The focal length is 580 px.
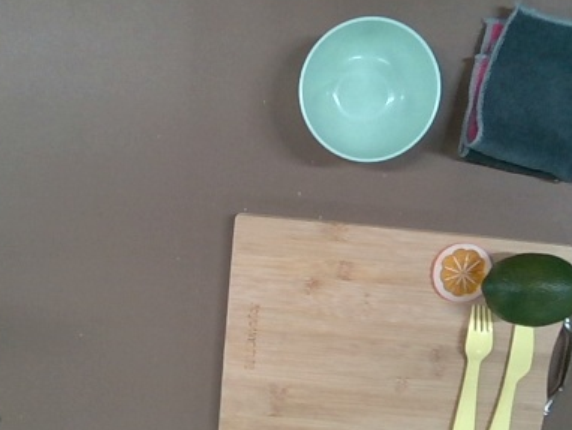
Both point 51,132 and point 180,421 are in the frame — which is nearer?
point 51,132

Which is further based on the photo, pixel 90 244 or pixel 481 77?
pixel 90 244

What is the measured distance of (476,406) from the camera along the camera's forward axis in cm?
57.5

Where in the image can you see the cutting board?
[385, 333]

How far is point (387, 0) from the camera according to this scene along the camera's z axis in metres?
0.539

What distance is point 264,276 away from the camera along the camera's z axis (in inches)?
21.98

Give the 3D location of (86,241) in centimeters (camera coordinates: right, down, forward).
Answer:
(-19.9, 2.7, 56.9)

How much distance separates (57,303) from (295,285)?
0.243 meters

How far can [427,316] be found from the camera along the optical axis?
0.563 m

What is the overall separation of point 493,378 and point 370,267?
0.168 m

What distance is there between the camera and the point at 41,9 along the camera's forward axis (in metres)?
0.540

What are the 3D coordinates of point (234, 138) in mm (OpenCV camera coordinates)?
(-49, -72, 555)

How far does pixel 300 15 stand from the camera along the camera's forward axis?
0.540 m

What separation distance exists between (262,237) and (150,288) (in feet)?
0.416

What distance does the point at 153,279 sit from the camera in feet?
1.883

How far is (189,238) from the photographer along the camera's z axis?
0.568 m

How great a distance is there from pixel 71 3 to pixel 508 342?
1.725ft
